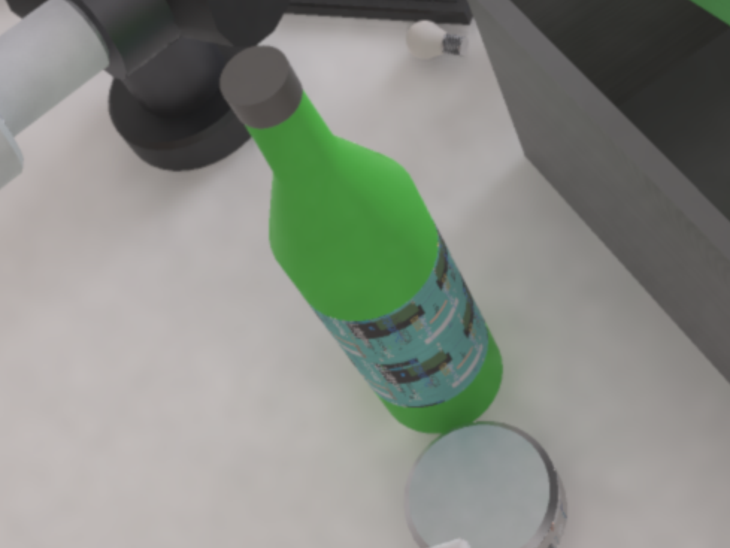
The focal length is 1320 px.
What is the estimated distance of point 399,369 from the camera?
0.690 meters

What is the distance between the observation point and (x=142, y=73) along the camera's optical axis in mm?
857

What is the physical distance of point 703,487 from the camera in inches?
27.77

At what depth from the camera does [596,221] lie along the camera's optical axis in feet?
2.531

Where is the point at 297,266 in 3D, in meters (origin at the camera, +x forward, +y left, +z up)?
(0.614, 0.031, 0.003)

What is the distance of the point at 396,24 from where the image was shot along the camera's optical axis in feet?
3.033

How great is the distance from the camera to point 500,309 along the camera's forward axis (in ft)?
2.600

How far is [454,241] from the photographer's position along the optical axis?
2.708 ft

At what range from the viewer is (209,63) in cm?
88.4

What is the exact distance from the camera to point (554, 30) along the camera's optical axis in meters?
0.746
